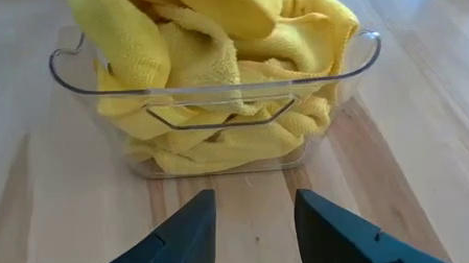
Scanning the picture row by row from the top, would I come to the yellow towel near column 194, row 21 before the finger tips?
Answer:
yes
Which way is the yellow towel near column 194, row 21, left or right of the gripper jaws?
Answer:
left
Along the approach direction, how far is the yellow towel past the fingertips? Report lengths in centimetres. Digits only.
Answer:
9.0
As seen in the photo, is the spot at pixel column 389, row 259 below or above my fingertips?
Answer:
below
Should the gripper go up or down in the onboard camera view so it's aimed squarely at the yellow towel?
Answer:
up
